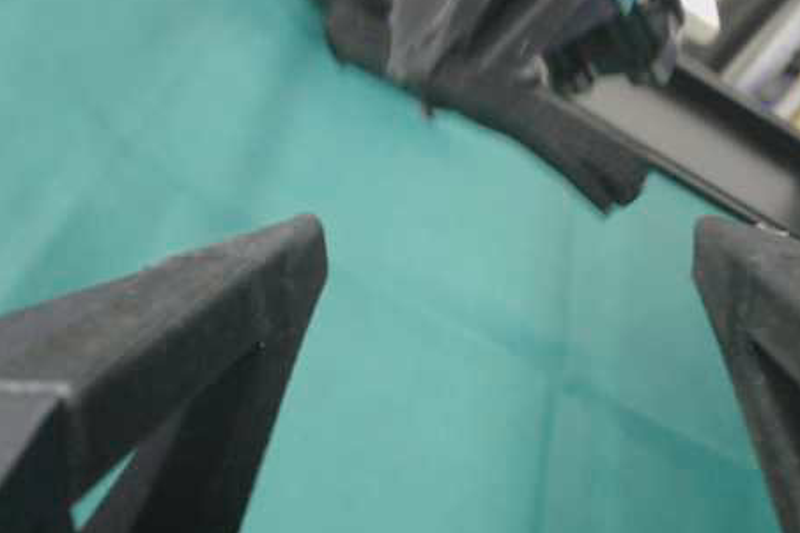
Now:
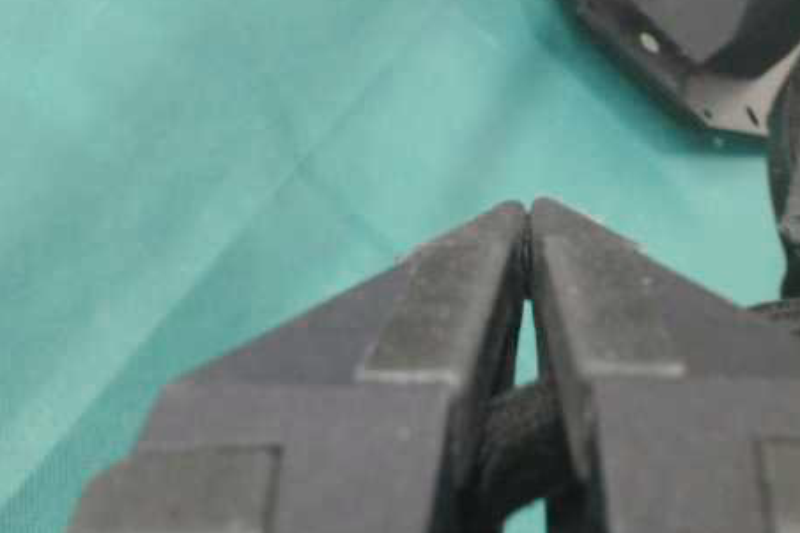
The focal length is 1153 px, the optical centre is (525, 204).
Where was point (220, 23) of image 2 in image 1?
[39, 57]
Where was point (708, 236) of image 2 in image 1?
[471, 161]
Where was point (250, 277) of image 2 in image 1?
[100, 226]
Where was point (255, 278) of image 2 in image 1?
[104, 227]
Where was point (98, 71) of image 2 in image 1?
out of view
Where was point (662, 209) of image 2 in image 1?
[428, 146]
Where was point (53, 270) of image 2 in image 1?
out of view
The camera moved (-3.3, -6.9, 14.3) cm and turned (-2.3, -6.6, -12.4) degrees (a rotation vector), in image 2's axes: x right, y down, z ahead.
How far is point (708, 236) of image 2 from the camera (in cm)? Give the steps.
Match in image 1: (471, 161)
Lens distortion: small
With the camera's turn undone = (471, 161) rotated by (2.3, 6.6, 12.4) degrees = (619, 118)
Shift in y = 118 − 236 = -118 px
Pixels from centre = 118 − 204 = -86 px
Depth = (focal length × move down − pixels from centre × move ahead) / shift = (1153 × (-6.9) − (-86) × 14.3) / (-118) = (-7955.7 − (-1229.8)) / (-118) = -6725.9 / (-118) = 57.0 cm
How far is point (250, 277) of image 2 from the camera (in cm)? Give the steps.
Match in image 1: (100, 226)
Lens distortion: small
With the camera's turn undone = (100, 226) rotated by (2.3, 6.6, 12.4) degrees = (254, 105)
Shift in y = 105 − 277 = -172 px
Pixels from centre = 105 − 204 = -99 px
Depth = (focal length × move down − pixels from centre × move ahead) / shift = (1153 × (-6.9) − (-99) × 14.3) / (-172) = (-7955.7 − (-1415.7)) / (-172) = -6540 / (-172) = 38.0 cm
